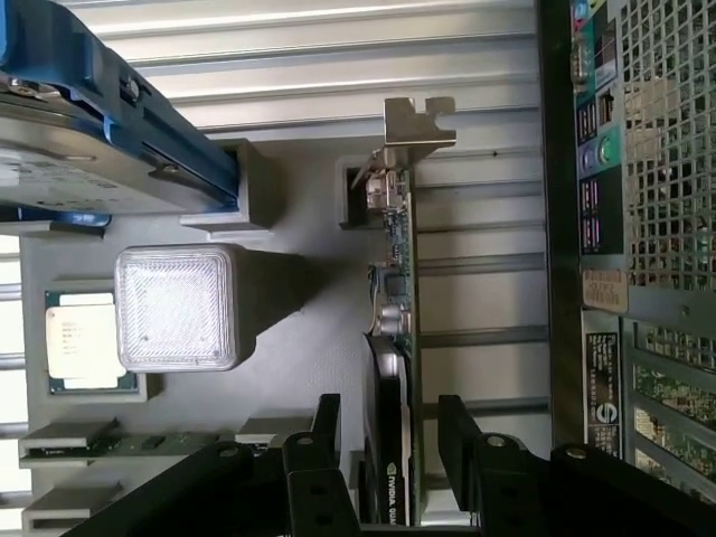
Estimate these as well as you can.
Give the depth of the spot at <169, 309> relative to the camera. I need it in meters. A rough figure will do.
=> 0.10 metres.
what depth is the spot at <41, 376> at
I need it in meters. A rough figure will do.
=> 0.23 metres.
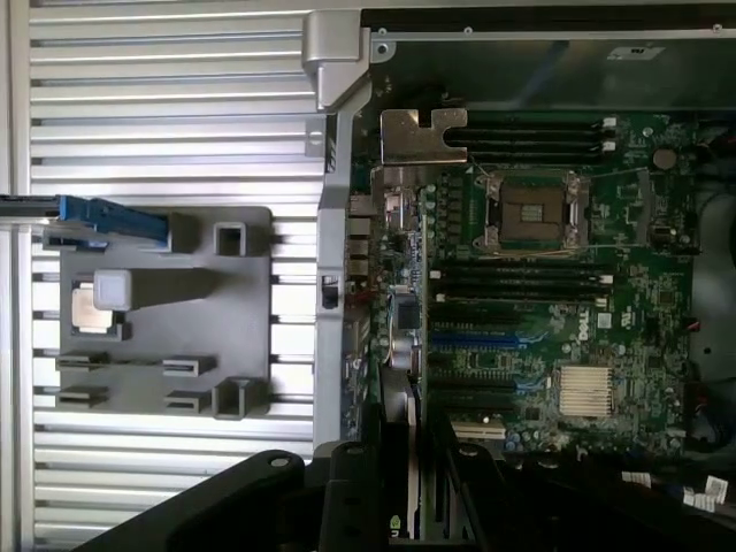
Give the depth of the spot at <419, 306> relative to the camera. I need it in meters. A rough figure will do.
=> 0.15 metres.
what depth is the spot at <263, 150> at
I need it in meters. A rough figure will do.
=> 0.45 metres.
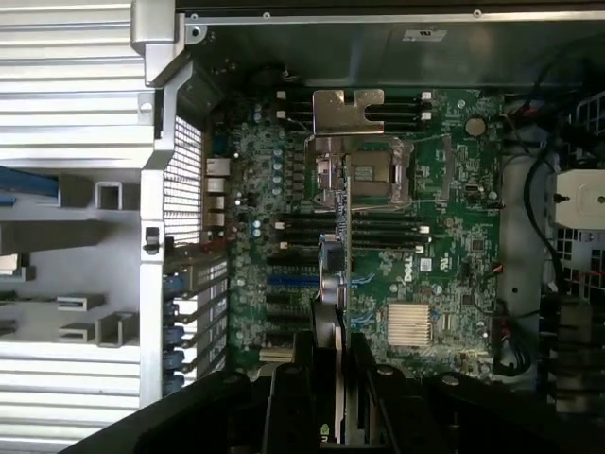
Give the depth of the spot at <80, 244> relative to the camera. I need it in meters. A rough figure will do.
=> 0.41 metres.
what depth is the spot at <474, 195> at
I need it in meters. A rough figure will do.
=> 0.38 metres.
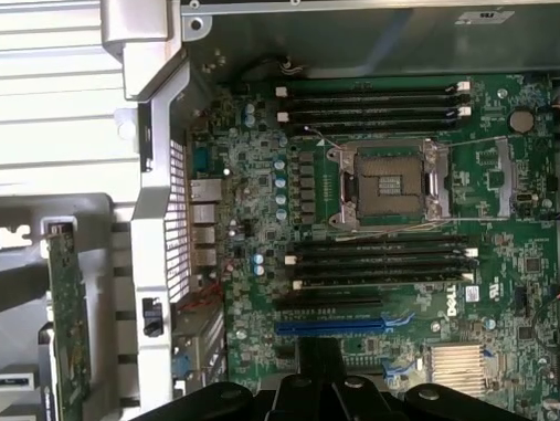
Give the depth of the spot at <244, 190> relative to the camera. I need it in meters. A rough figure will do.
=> 0.36 metres.
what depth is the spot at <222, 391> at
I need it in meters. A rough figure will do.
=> 0.10 metres.
